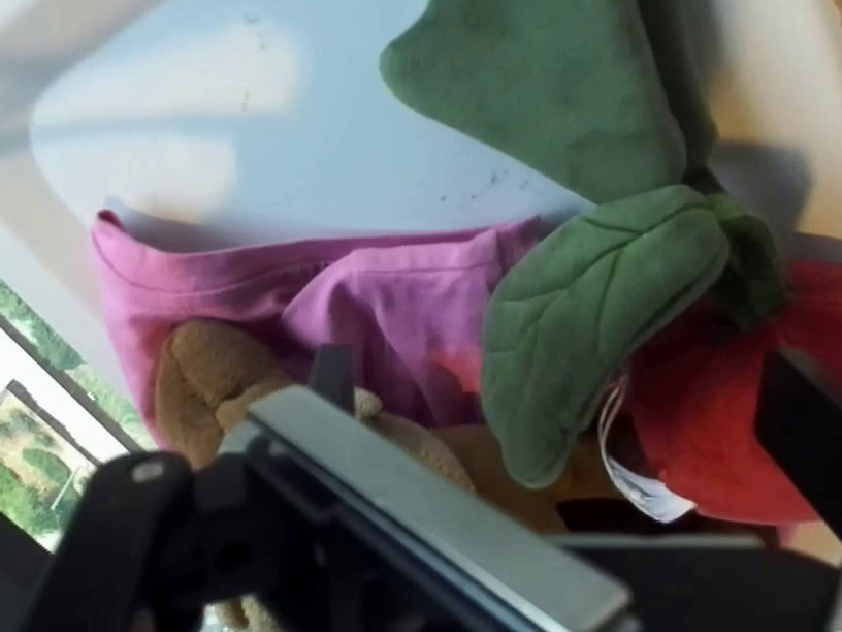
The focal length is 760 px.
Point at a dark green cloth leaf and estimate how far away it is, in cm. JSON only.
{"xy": [625, 263], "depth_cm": 17.1}
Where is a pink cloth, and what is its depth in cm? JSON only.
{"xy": [387, 294], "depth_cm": 24.0}
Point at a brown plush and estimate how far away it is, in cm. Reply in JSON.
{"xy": [218, 372], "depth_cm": 23.3}
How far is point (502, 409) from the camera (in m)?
0.193
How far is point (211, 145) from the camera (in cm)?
23.5
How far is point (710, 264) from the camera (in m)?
0.168
